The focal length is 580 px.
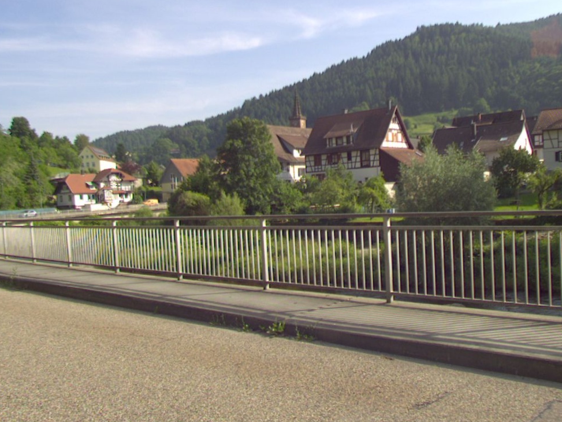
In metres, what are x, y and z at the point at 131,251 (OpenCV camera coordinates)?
(-3.16, 0.82, 12.32)

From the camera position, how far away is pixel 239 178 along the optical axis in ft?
211

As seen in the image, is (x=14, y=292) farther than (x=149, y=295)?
Yes

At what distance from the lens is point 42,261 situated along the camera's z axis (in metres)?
15.7

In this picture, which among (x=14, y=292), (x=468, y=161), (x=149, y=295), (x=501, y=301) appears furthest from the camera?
(x=468, y=161)

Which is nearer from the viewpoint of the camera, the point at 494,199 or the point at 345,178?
the point at 494,199

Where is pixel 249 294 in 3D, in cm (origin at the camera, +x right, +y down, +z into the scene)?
(-49, 127, 902)

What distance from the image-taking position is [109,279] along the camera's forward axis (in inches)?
471

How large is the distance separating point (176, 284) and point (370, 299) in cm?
406

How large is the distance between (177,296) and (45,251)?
25.9ft

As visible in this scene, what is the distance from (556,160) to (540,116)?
6.77 meters

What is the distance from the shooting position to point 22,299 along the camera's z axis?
10895 mm

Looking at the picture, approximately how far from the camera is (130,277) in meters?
12.1

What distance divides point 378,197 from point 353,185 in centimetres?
1480

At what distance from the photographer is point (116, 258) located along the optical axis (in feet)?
42.1

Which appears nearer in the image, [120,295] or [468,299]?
[468,299]

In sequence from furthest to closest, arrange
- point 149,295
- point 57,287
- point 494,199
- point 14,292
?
point 494,199
point 14,292
point 57,287
point 149,295

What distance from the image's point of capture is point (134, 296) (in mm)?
9427

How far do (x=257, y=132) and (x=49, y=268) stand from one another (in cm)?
5305

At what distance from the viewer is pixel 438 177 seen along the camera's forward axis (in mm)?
36774

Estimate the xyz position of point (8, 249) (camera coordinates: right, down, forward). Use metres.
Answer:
(-8.27, 1.14, 17.79)

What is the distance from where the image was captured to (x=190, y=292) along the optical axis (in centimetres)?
952

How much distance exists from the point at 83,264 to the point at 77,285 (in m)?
2.75
